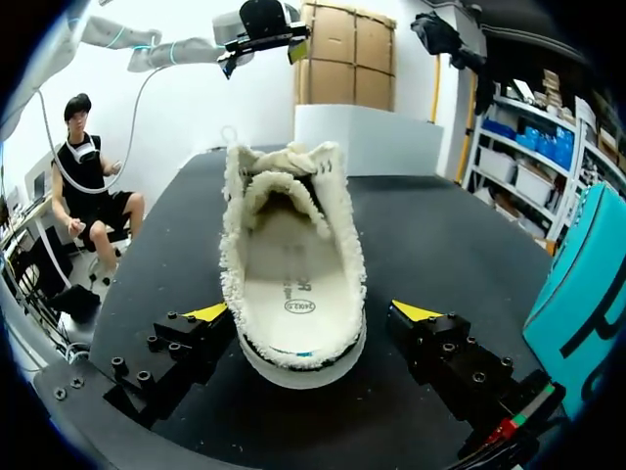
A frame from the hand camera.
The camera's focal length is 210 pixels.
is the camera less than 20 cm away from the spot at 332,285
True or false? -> true
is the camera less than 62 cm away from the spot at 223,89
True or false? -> false
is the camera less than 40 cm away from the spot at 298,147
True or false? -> true
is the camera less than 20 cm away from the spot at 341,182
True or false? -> true
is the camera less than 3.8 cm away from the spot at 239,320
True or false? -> false
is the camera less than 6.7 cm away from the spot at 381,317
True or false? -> false
